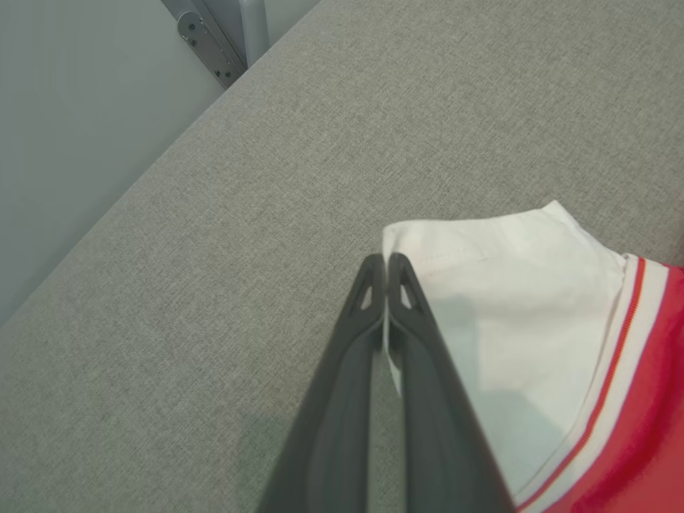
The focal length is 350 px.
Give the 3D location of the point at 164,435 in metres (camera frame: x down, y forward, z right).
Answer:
(0.096, 0.195, -0.095)

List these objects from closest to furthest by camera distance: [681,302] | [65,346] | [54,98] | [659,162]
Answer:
[681,302] < [659,162] < [65,346] < [54,98]

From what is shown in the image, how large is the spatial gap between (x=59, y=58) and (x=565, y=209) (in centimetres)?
52.8

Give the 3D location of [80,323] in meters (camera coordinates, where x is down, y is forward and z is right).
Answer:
(0.042, 0.230, -0.163)

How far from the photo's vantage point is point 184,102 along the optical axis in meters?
0.544

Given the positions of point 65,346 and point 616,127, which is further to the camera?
point 65,346

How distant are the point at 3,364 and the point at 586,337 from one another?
1.122 ft

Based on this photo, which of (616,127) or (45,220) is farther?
(45,220)

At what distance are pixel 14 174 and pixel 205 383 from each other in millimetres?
444

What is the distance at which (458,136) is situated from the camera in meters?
0.201

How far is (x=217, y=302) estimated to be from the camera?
0.681 ft

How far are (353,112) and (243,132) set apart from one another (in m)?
0.077

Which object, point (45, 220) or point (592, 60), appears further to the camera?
point (45, 220)

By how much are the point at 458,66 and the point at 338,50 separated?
8.6 cm

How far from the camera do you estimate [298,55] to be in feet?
0.825

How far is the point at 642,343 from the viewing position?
141mm

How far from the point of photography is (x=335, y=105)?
8.95 inches

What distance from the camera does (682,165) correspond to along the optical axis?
0.170 metres

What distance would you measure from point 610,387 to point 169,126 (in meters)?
0.620

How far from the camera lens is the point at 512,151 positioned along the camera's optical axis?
0.627 ft

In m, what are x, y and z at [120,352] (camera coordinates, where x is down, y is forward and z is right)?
(0.056, 0.215, -0.129)

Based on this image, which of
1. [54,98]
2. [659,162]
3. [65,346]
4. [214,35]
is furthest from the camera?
[214,35]

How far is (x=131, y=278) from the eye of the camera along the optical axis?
229mm
